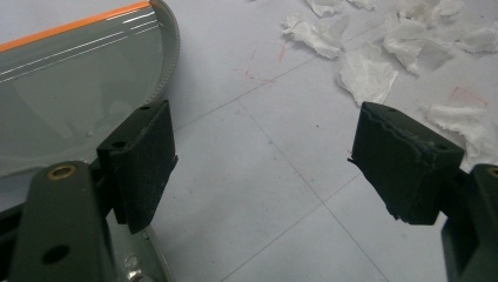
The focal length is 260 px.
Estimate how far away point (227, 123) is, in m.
0.177
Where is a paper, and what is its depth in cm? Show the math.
Location: (367, 73)
Edges: (347, 53), (387, 96)
Apparent size = sqrt((387 - 347)^2 + (96 - 53)^2) = 59 px
True size: about 4.7 cm
Distance from the camera = focal length * true size / apparent size = 260 * 4.7 / 59 = 20.7 cm
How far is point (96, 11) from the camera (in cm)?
22.5
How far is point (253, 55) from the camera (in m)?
0.210
